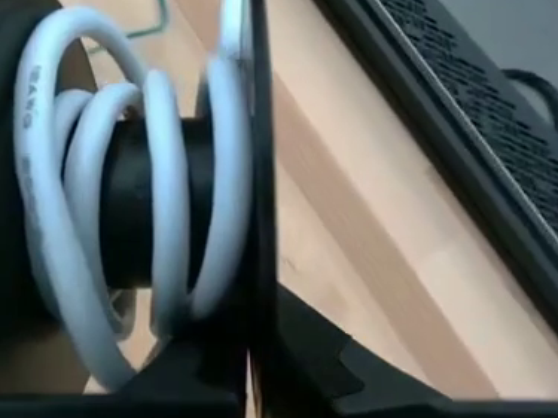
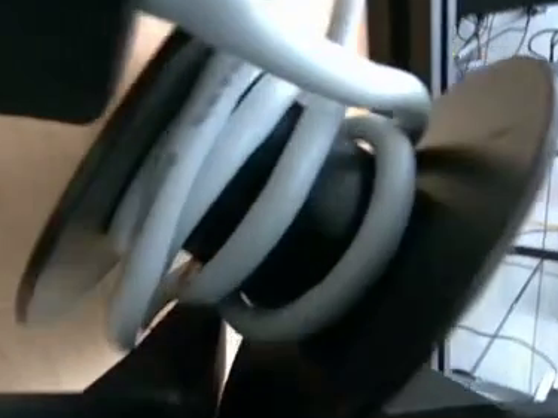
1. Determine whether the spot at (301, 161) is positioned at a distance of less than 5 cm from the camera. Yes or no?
no
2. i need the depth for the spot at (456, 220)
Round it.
about 7 cm
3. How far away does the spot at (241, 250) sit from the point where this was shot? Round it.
about 8 cm
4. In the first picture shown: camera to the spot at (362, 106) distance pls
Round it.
about 29 cm
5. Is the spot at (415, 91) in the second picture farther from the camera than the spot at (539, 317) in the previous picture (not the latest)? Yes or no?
no
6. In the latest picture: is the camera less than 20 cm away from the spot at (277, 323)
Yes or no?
yes
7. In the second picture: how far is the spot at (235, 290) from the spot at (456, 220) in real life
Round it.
about 4 cm
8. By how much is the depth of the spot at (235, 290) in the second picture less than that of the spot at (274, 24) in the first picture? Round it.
20 cm
